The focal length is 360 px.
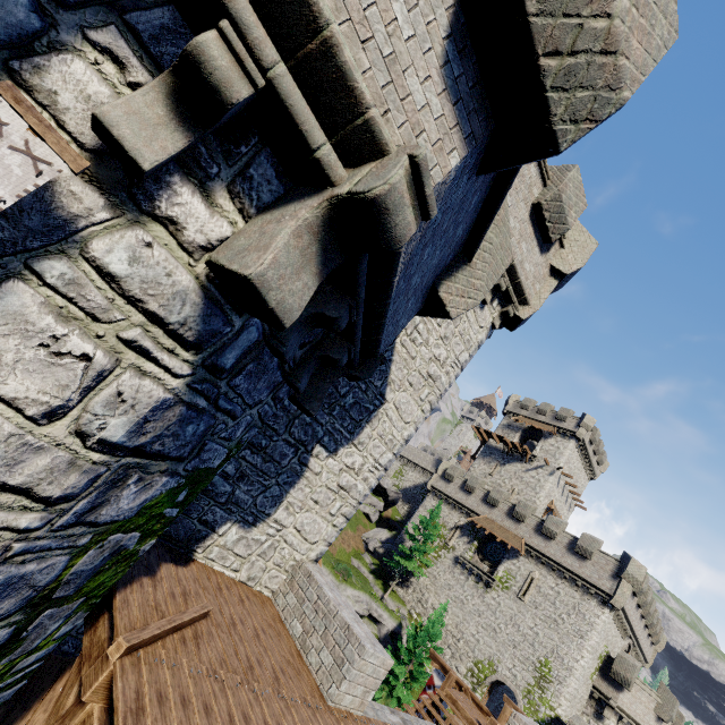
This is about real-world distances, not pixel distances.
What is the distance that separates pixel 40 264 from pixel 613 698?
140 feet

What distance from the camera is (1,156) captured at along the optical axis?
158 cm

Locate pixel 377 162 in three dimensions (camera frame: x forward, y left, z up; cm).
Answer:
(239, -10, 132)

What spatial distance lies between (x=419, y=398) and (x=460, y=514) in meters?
35.3

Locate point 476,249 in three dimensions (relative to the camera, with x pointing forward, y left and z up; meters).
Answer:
(5.49, -1.72, 1.71)

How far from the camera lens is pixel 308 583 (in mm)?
7684

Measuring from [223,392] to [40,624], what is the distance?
261 cm

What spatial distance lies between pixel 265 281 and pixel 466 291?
438cm

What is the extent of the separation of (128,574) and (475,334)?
30.3 ft

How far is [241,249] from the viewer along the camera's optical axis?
2.27 metres

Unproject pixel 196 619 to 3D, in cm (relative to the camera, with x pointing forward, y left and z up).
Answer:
(506, 232, -358)

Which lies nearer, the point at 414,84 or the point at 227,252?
the point at 227,252

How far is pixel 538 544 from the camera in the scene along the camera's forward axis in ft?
110

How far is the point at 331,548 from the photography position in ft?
120

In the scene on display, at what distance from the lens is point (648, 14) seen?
2.89m

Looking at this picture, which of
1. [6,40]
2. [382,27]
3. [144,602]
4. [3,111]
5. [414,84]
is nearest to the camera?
[3,111]

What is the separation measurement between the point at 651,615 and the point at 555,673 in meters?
14.3

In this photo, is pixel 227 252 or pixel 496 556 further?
pixel 496 556

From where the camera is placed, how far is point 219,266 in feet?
7.42

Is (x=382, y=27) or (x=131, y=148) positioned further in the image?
(x=382, y=27)

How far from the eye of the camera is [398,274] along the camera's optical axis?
3529 millimetres

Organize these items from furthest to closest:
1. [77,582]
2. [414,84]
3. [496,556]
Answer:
[496,556]
[77,582]
[414,84]

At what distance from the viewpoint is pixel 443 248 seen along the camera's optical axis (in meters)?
4.54
